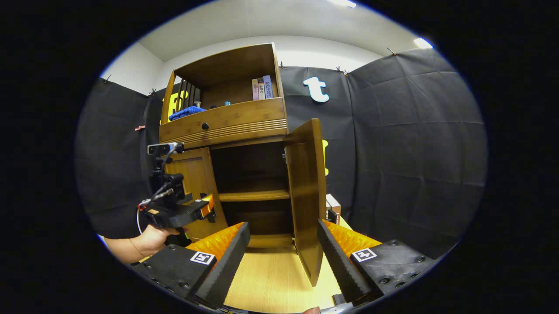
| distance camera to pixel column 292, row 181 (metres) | 0.392 |
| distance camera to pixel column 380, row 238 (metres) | 0.736 |
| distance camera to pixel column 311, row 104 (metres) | 0.997 |
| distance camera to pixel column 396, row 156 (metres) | 0.697 |
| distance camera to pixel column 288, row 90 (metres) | 0.975 |
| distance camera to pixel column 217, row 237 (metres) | 0.101 |
